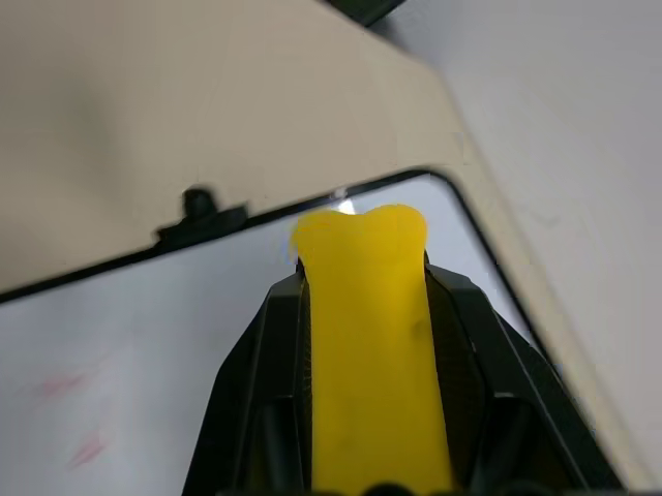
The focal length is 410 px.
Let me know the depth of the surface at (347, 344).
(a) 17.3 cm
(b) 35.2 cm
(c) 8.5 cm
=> c
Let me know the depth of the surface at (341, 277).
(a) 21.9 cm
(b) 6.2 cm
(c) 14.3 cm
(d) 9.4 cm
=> d
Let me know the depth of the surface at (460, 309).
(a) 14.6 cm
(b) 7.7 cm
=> b
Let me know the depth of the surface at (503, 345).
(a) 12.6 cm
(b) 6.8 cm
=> b
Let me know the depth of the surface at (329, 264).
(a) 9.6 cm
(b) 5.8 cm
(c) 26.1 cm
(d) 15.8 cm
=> a
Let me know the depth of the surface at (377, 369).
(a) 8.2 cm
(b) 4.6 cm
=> a
